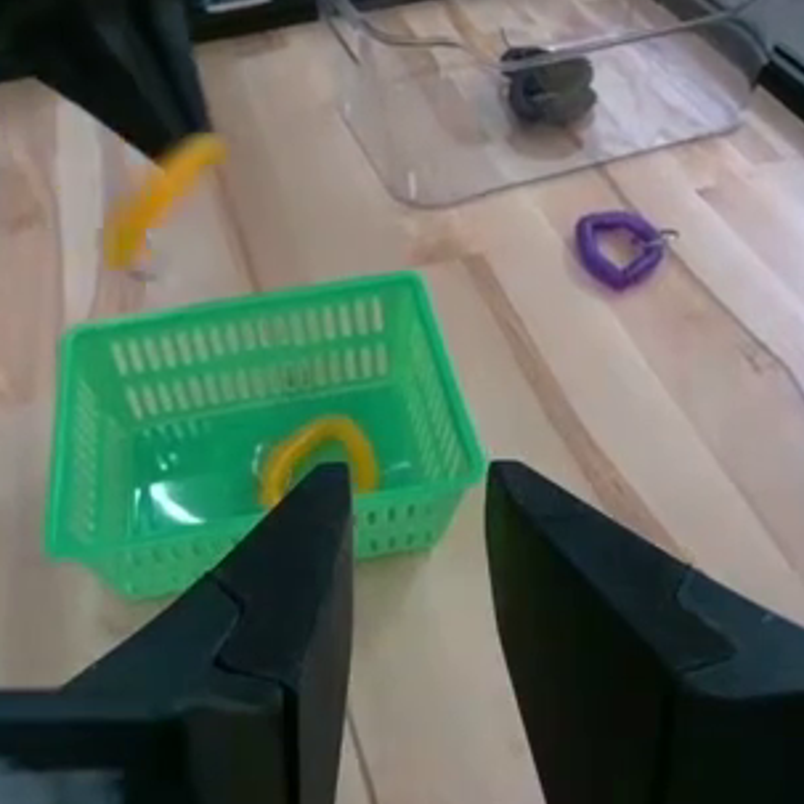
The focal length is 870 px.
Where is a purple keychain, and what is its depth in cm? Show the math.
Pixel: (619, 274)
Edge pixels: (575, 226), (656, 267)
Apparent span = sqrt((656 - 575)^2 + (267 - 226)^2) = 91 px
Physical span: about 4.8 cm
Depth = focal length * physical span / apparent span = 870 * 4.8 / 91 = 45.9 cm
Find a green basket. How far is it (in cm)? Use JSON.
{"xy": [195, 380], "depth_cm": 38.2}
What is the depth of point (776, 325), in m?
0.412
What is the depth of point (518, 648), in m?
0.093
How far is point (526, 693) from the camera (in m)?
0.090
